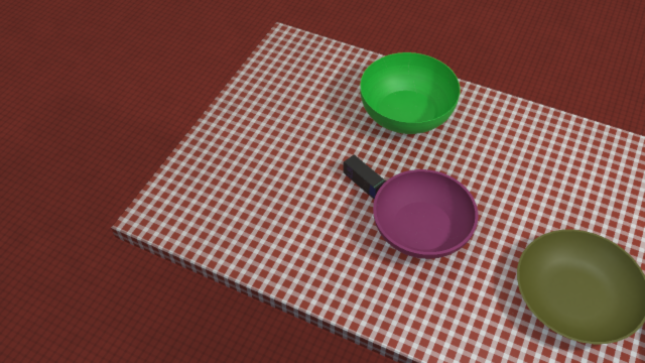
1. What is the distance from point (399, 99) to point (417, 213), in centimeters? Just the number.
23.4
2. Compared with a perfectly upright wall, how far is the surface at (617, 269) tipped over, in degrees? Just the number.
51
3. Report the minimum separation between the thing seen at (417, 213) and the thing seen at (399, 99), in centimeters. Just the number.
7.7
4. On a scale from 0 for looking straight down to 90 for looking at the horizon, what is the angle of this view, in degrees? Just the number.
38
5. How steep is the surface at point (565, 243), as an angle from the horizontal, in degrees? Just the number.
44
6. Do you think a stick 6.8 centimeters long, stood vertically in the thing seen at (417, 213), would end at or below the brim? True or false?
false
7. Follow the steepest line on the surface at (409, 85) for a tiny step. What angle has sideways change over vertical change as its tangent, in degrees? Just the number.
54
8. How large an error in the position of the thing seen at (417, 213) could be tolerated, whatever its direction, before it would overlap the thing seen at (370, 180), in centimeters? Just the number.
1.1
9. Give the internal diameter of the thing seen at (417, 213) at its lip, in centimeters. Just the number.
14.0
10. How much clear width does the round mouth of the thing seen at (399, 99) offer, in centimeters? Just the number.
15.7
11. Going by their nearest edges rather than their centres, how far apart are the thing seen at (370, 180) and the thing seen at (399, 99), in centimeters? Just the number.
6.8
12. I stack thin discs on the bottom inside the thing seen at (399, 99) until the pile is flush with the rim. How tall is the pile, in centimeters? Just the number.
5.6
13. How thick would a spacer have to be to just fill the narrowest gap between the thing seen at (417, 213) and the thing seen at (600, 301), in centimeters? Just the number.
7.0
